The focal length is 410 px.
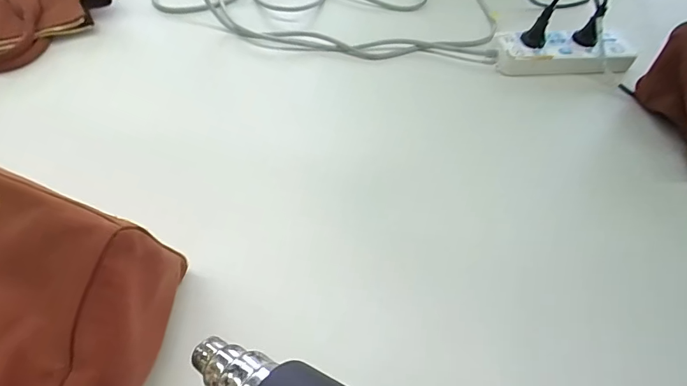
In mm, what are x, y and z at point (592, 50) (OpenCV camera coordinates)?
(351, -202, 582)

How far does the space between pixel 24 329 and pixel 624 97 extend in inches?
26.96

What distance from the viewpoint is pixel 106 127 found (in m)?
0.485

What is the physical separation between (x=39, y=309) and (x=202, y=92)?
348 mm

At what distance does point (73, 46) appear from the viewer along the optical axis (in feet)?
1.768

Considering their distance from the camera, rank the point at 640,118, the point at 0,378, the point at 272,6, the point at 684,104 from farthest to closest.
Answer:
the point at 272,6
the point at 640,118
the point at 684,104
the point at 0,378

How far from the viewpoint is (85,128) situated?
47.6 cm

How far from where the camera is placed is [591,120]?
1.742ft

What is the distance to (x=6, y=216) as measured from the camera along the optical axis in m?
0.285

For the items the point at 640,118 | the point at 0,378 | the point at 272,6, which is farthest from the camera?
the point at 272,6

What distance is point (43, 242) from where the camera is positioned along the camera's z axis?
27.2 centimetres

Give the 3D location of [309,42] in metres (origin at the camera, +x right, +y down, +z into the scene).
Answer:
(-0.048, -0.210, 0.575)

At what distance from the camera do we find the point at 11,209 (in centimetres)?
28.4

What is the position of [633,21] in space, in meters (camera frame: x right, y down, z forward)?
(0.484, -0.287, 0.687)

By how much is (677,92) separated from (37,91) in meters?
0.757

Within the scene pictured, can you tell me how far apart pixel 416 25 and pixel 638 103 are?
1.067 feet

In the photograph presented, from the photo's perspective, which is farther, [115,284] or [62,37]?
[62,37]

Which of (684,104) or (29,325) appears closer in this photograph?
(29,325)

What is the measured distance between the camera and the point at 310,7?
650 millimetres

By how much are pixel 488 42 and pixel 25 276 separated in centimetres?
59.3

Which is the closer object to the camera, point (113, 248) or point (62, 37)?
point (113, 248)

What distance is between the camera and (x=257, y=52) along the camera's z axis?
567 mm

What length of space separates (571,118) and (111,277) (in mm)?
546
